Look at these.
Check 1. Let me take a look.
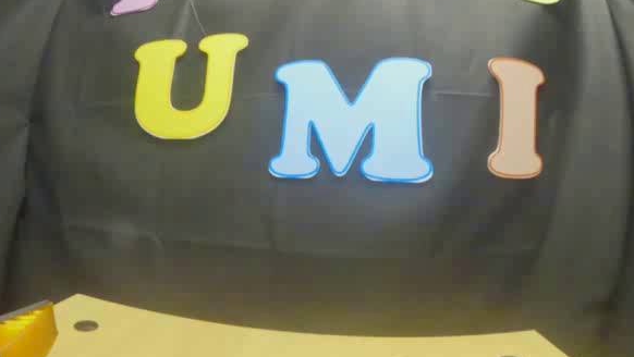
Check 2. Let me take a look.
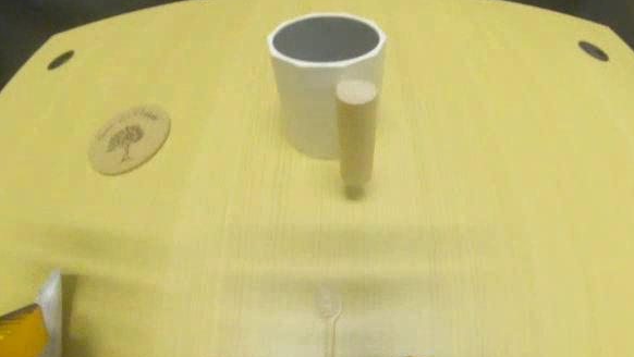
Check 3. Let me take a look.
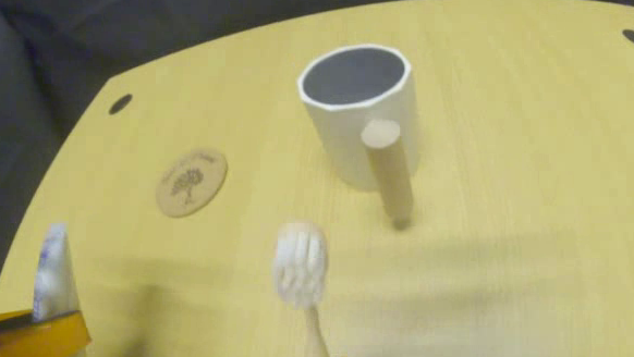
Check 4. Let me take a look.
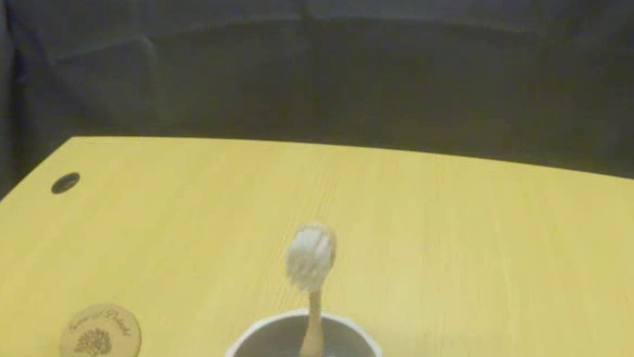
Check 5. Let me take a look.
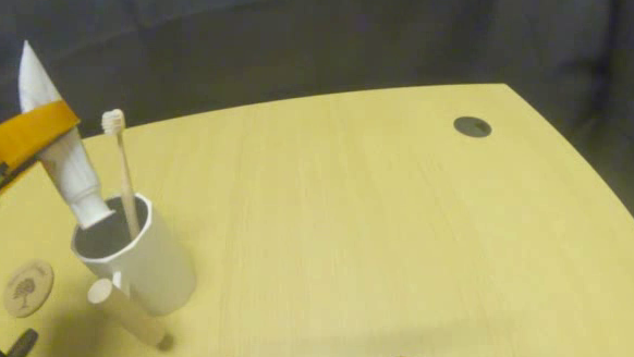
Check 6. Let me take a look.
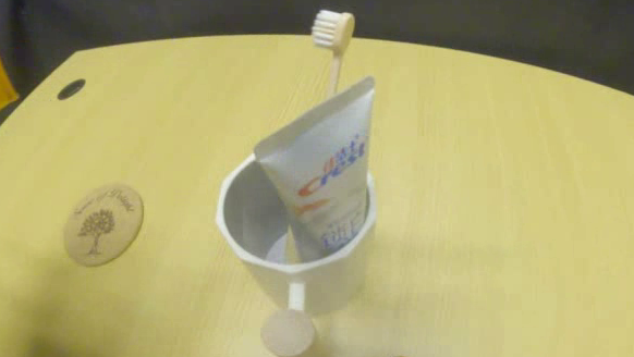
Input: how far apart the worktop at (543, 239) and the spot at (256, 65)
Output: 16.3 inches.
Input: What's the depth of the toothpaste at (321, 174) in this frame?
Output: 4.5 inches.
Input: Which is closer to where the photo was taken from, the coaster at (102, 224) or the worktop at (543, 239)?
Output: The worktop.
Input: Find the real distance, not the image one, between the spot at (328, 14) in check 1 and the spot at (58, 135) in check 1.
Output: 33.1 inches.
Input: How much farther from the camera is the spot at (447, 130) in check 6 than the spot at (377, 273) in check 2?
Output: 4.4 inches.
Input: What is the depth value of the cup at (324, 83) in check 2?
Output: 8.8 inches.
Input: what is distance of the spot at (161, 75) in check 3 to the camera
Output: 23.9 inches.
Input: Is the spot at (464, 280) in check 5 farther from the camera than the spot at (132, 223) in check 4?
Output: No.
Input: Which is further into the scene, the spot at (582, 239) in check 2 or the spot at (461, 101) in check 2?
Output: The spot at (461, 101) in check 2.
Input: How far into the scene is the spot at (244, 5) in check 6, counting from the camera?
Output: 21.3 inches.
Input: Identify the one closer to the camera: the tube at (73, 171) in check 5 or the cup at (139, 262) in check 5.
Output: The tube.
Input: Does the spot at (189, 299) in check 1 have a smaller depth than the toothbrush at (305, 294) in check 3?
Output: No.
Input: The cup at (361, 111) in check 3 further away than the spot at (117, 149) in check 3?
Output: No.
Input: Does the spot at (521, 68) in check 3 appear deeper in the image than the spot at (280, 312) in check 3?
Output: Yes.
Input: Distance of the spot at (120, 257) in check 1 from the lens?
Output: 33.0 inches.
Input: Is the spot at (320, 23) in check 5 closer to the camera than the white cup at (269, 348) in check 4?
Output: No.
